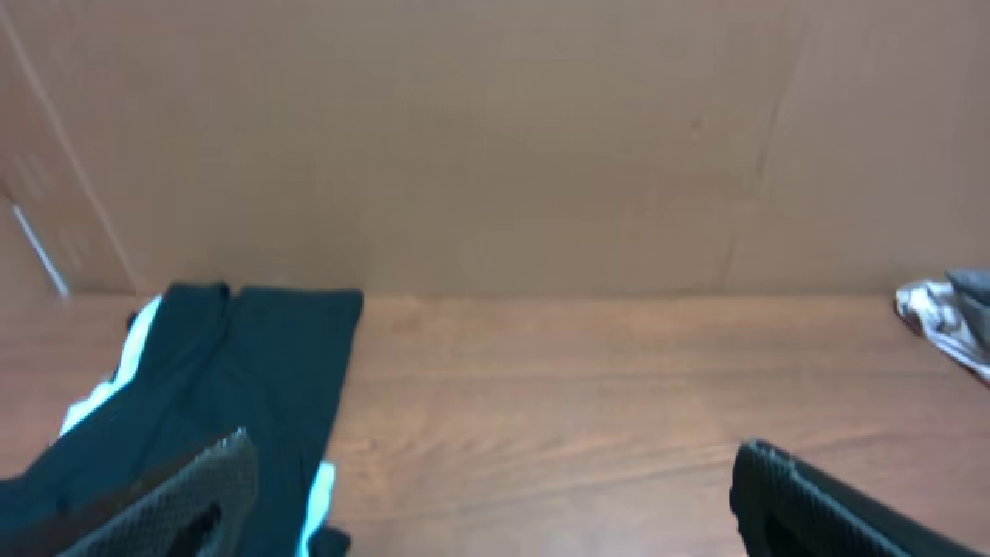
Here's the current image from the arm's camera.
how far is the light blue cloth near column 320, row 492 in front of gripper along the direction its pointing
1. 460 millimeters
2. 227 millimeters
2
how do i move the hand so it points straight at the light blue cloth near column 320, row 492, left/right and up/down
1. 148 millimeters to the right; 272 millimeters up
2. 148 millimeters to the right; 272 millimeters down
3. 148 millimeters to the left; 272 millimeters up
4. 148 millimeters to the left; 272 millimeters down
4
